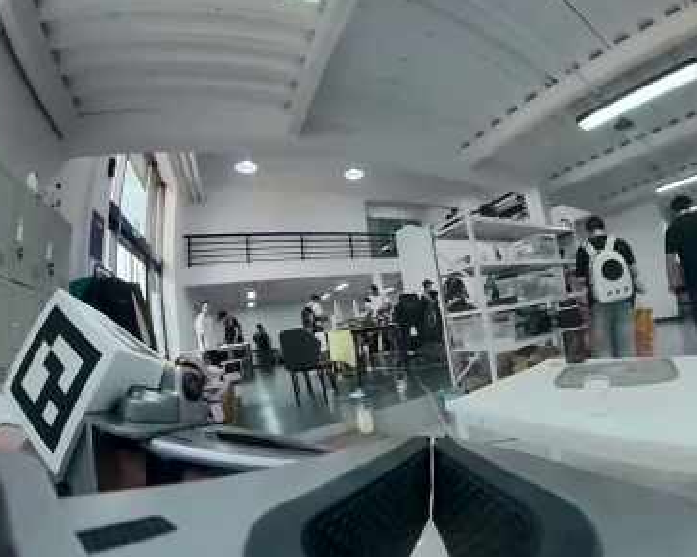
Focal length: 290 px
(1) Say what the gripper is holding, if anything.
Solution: The gripper doesn't appear to be holding anything.
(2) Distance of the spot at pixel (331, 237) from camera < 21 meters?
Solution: yep
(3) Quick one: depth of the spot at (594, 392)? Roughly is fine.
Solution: 0.4 meters
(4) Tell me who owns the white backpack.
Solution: I can't tell who owns the white backpack from a photo.
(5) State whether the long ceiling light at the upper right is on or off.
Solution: The long ceiling light at the upper right is on.
